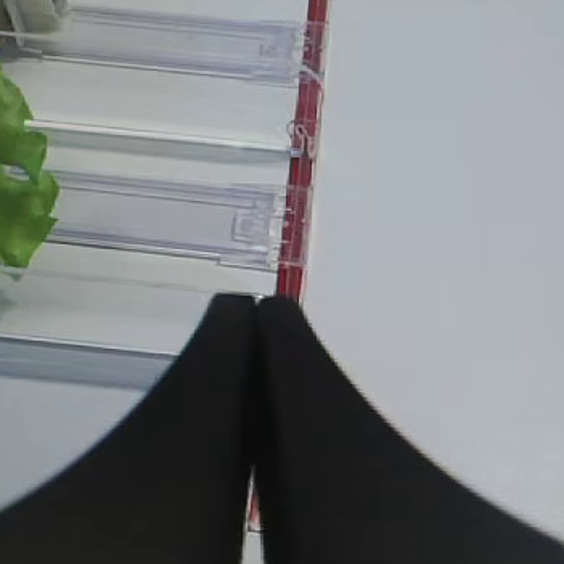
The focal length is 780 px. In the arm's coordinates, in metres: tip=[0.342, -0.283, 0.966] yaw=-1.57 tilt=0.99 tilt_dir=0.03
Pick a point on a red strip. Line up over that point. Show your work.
Red strip: pixel (309, 121)
Where the gripper would land: (278, 549)
Gap right in the picture ≈ 0.017 m
Gap up in the picture ≈ 0.187 m
Picture right, in the arm's axes = (cos(yaw), sin(yaw)) = (cos(-1.57), sin(-1.57)) = (0.001, -1.000)
Picture up, in the arm's axes = (-sin(yaw), cos(yaw)) = (1.000, 0.001)
Move = gap right * picture right + gap up * picture up = 0.017 * (0.001, -1.000) + 0.187 * (1.000, 0.001) = (0.187, -0.017) m
Target = tip + move = (0.342, -0.283) + (0.187, -0.017) = (0.529, -0.300) m
Distance to move = sqrt(0.187^2 + (-0.017)^2) = 0.188 m
Lined up before the move (within 0.02 m)? 0.188 >= 0.02, so no
